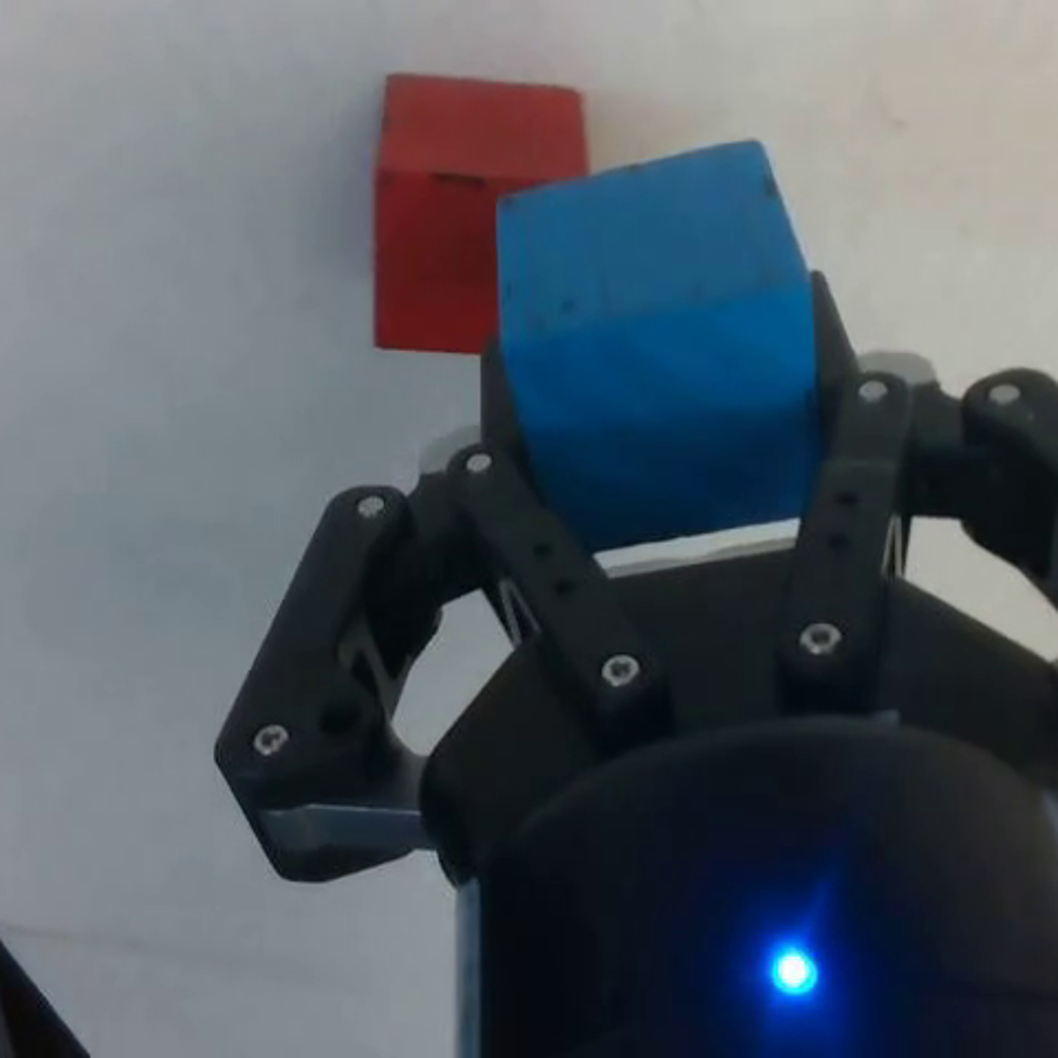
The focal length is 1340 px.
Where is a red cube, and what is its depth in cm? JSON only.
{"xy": [452, 210], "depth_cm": 30.5}
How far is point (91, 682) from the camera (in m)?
0.498
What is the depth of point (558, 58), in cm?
33.3
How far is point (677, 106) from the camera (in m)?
0.340
